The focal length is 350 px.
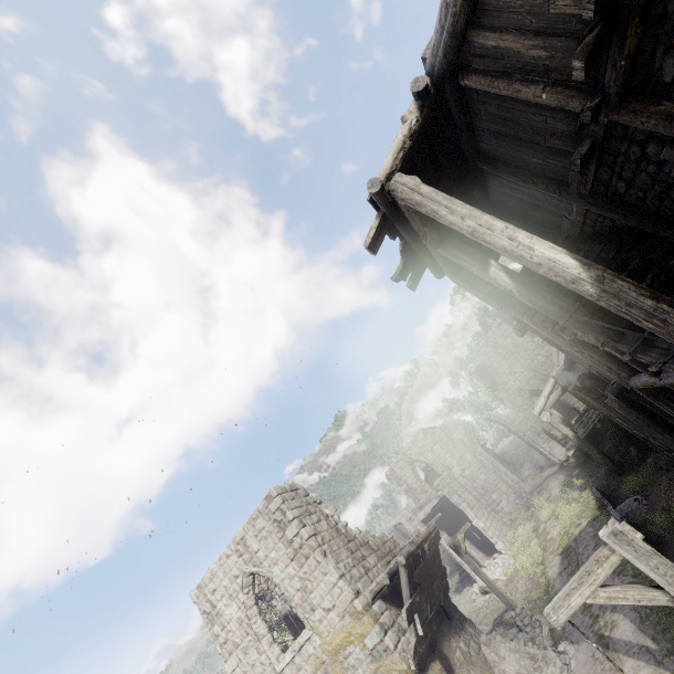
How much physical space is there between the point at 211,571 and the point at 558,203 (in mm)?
17449

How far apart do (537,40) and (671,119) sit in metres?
1.91

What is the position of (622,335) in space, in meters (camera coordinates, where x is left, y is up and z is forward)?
(-4.95, 0.02, 6.21)

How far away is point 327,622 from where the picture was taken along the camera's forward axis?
11.9 meters

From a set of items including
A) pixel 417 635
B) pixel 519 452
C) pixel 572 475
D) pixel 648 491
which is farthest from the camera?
pixel 519 452

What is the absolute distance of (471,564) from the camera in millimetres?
16520

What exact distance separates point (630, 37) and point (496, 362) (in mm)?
32465

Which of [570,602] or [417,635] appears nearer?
[570,602]

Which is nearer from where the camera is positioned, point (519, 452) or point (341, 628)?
point (341, 628)

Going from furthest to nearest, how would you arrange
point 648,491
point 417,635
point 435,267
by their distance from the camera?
point 648,491 > point 417,635 > point 435,267

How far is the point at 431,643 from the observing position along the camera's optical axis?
1197 cm

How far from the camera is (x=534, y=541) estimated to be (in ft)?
74.7

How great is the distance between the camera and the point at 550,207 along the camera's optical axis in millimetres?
8246

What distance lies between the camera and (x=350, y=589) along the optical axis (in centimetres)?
1184

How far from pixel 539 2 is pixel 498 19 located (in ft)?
2.14

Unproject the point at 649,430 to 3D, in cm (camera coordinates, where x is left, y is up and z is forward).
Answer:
(-859, -258, 982)

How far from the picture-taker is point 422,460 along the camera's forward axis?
34.6 metres

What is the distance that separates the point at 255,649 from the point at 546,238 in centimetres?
1673

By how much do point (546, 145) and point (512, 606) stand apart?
18.2 metres

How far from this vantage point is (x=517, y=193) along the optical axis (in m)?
8.64

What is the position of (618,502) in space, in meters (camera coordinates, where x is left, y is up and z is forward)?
(-13.72, -8.08, 17.34)

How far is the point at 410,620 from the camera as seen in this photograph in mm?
10962

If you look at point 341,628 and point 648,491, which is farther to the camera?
point 648,491
